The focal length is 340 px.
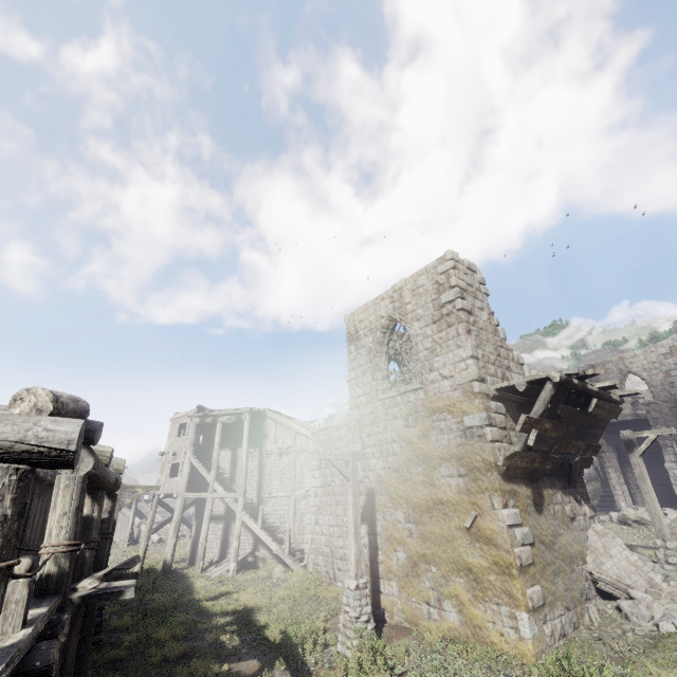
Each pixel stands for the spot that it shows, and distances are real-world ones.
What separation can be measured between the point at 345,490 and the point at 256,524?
8891 mm

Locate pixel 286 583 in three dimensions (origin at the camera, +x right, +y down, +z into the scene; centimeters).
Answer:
(-257, 1203, 1662)

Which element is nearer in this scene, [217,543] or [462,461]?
[462,461]

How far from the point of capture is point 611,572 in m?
10.1

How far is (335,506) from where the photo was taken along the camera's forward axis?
15633mm

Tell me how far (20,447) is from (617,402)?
15.1m

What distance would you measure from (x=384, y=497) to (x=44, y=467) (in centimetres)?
1022

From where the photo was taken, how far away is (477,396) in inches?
390

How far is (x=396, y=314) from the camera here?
13.4 metres

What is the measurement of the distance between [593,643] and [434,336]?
28.2 feet

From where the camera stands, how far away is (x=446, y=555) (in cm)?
953

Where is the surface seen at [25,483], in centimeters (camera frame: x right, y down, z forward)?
(-338, 157, 366)

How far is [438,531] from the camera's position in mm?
9906

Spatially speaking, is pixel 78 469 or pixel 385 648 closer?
pixel 78 469

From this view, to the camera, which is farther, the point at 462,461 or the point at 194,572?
the point at 194,572

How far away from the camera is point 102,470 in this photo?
261 inches

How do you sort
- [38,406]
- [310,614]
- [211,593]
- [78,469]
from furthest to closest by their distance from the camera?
[211,593], [310,614], [78,469], [38,406]

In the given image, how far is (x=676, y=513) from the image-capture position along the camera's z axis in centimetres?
1792

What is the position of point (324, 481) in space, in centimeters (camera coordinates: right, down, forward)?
(-71, 708, 1672)

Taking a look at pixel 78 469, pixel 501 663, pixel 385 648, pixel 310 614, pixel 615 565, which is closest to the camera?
pixel 78 469

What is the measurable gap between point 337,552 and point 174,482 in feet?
48.0

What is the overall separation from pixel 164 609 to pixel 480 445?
1465 centimetres

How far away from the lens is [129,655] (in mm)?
10172
